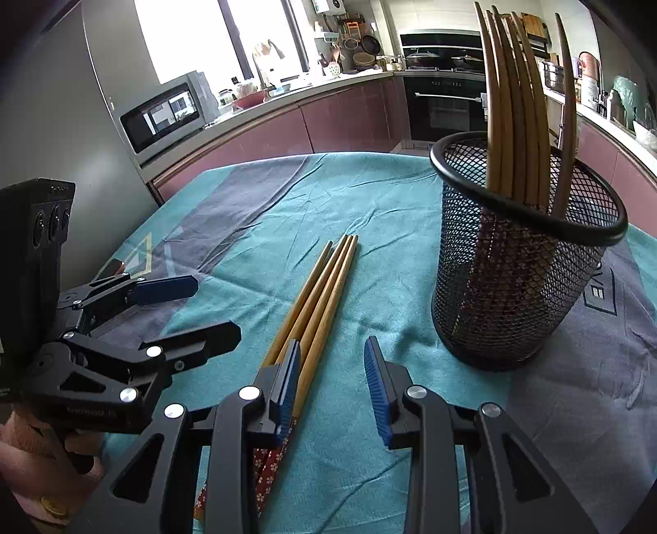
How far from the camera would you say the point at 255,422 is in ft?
0.218

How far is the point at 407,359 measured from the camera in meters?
0.125

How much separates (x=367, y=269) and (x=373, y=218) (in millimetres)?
62

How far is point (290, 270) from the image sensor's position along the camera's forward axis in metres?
0.193

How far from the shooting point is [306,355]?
0.135 m

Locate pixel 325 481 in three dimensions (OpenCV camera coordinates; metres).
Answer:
(-0.002, 0.092, 0.091)

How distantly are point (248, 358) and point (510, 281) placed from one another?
147 millimetres

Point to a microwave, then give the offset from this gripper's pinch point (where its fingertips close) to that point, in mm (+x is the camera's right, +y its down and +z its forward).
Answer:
(164, 115), offset (-563, -610, 444)

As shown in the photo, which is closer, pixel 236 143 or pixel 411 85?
pixel 236 143

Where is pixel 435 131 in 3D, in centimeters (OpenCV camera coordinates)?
(91.7, -133.0, 176.6)

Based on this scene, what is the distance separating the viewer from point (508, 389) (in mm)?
96

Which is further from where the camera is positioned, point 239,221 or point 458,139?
point 239,221

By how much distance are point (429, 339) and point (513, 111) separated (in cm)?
13.1

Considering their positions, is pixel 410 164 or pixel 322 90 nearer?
pixel 410 164

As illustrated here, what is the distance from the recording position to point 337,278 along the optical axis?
0.560ft

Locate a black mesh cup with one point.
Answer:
(522, 288)

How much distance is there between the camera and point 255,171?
0.350 metres

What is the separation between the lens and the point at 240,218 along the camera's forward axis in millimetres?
267

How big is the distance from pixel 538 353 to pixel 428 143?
2.339 metres
